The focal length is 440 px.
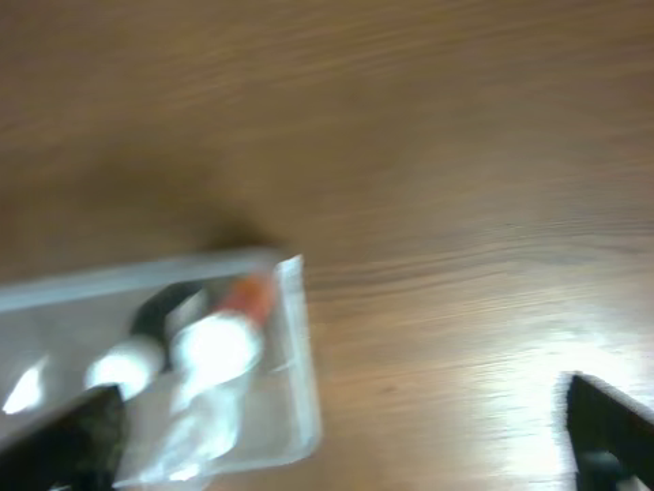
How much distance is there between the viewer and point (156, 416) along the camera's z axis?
0.38m

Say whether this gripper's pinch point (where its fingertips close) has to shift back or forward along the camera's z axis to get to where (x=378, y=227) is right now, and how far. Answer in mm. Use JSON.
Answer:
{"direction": "forward", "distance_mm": 246}

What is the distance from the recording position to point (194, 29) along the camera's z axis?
0.32 meters

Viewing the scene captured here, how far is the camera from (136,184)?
34.1 cm

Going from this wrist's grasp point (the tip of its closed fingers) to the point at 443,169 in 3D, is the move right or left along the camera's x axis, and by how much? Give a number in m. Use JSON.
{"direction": "right", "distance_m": 0.087}

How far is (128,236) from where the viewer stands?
0.35m

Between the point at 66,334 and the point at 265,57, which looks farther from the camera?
the point at 66,334

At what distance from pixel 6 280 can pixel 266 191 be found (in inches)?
9.07

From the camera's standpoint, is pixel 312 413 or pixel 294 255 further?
pixel 312 413

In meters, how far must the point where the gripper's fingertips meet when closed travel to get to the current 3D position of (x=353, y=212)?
0.25

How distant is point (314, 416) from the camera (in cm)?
37.9

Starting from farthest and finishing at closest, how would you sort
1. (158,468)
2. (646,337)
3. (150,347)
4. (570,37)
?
(158,468) → (646,337) → (570,37) → (150,347)

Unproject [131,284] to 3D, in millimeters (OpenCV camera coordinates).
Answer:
(-158, 31, 358)

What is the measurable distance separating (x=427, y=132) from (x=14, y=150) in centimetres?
31.6

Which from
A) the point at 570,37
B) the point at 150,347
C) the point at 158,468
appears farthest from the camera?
the point at 158,468

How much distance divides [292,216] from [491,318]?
0.586ft

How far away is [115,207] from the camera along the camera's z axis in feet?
1.13

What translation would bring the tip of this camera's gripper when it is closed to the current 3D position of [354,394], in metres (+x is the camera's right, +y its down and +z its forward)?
(0.023, 0.091, 0.278)

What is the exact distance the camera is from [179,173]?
33.8 centimetres

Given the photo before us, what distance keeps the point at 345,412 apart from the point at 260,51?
0.29 meters

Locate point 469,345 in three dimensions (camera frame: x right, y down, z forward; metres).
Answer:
(0.116, 0.082, 0.359)

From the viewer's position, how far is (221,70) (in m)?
0.32

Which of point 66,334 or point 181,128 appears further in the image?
point 66,334

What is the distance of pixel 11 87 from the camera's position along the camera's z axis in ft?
1.08

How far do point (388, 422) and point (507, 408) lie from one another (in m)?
0.10

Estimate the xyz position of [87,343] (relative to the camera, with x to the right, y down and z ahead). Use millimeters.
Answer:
(-201, 82, 370)

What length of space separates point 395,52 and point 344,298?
7.38 inches
